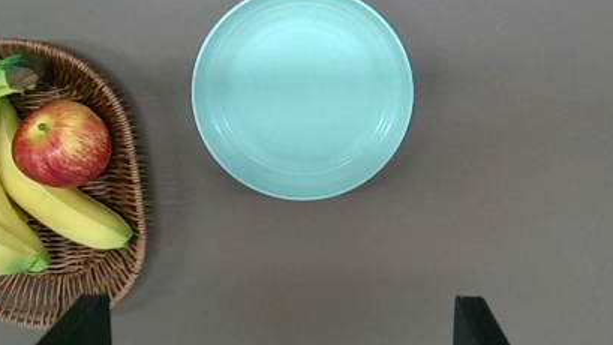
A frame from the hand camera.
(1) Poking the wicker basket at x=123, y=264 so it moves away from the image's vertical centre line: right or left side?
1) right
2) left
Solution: 1) right
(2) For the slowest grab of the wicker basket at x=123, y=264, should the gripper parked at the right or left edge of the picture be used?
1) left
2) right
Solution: 2) right
